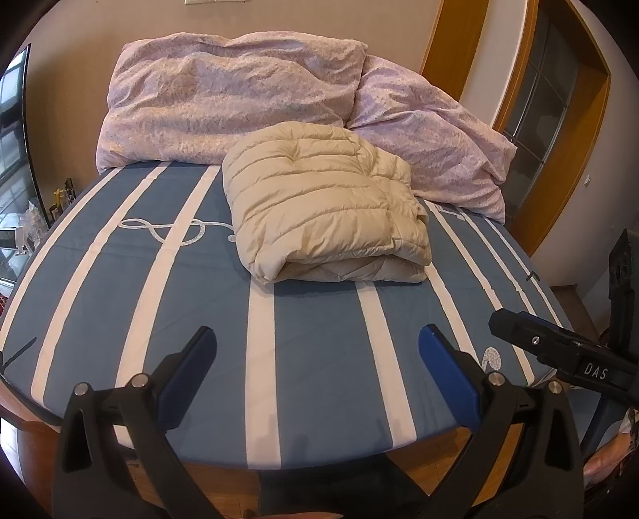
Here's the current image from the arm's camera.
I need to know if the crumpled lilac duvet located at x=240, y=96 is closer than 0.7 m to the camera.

yep

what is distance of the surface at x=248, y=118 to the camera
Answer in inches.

about 17.7 in

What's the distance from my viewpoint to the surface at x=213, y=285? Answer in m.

about 0.264 m

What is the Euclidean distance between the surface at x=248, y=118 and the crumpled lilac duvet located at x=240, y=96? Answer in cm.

about 5.8 cm

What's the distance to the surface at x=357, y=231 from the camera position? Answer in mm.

about 265 mm

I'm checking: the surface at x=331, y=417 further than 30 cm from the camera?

nope

